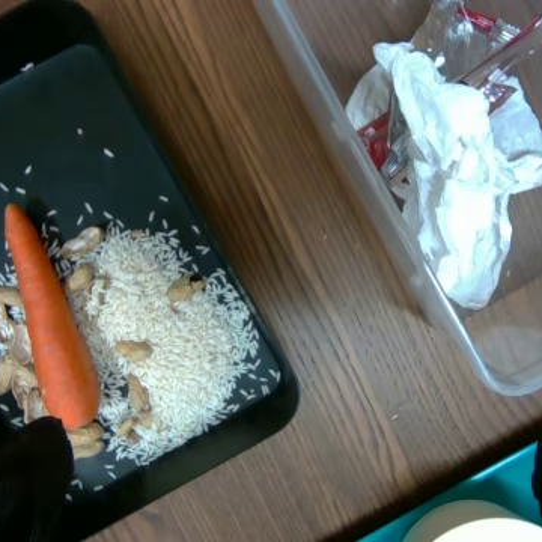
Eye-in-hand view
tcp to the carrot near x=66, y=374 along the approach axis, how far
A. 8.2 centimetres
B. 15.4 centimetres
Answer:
B.
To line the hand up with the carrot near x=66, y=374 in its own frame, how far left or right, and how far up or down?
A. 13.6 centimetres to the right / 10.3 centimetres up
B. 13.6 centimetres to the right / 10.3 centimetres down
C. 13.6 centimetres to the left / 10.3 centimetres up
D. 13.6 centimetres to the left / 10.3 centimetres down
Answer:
D.
